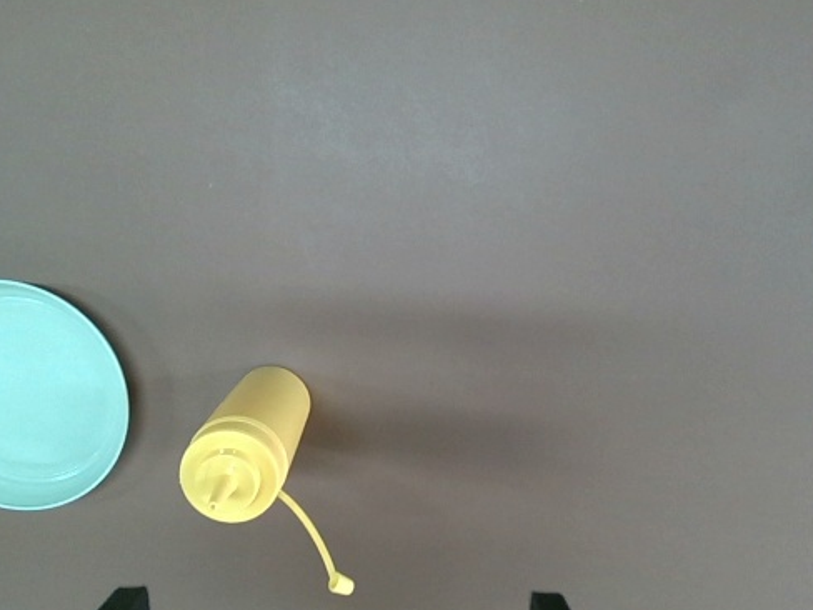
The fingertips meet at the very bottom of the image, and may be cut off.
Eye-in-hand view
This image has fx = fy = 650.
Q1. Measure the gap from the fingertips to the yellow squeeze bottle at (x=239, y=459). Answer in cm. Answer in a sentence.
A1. It measures 22.9 cm.

